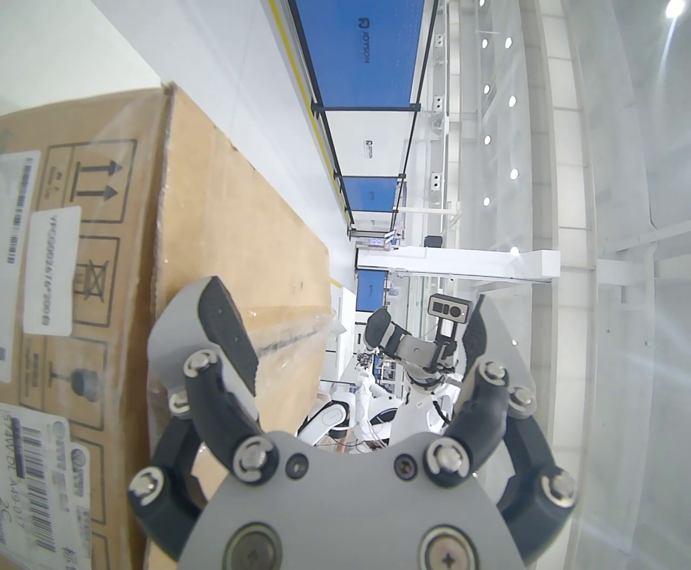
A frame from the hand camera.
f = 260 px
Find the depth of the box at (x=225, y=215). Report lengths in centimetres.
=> The camera is 12.0 centimetres from the box at (x=225, y=215).
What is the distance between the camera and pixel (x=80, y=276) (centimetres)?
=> 9.2 centimetres, roughly.
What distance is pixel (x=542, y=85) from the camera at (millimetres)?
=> That's 5865 millimetres.
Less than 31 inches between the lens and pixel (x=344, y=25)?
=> No.
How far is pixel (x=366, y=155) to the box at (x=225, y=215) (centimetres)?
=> It's about 388.3 centimetres.
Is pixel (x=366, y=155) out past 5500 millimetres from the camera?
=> No.
